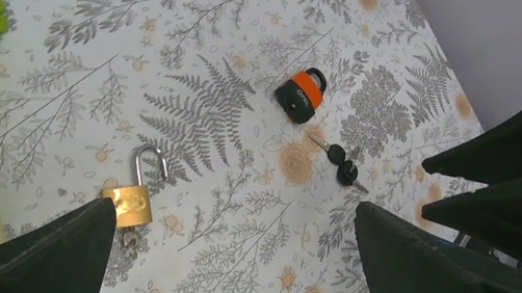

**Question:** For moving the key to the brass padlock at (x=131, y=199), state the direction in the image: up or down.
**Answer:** down

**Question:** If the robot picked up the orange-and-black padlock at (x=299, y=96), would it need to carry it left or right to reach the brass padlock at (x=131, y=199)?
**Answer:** left

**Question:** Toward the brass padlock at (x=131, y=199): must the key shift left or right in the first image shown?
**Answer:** left

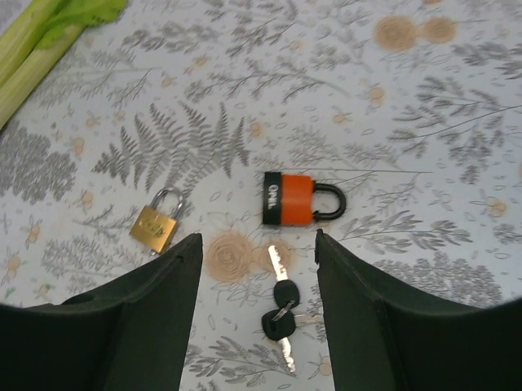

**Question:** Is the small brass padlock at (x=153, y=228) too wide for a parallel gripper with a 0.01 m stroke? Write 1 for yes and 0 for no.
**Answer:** 1

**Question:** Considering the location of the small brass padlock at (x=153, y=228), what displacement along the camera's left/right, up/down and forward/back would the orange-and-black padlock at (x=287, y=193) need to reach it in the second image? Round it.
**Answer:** left by 0.12 m, down by 0.03 m, forward by 0.02 m

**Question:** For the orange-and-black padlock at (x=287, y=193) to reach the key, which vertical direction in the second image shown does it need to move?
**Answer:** down

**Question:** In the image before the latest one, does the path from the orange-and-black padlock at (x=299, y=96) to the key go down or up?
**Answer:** down

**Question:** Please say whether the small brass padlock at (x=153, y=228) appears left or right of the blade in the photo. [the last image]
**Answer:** left

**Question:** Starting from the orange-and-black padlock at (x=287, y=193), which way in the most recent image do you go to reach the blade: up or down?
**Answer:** down

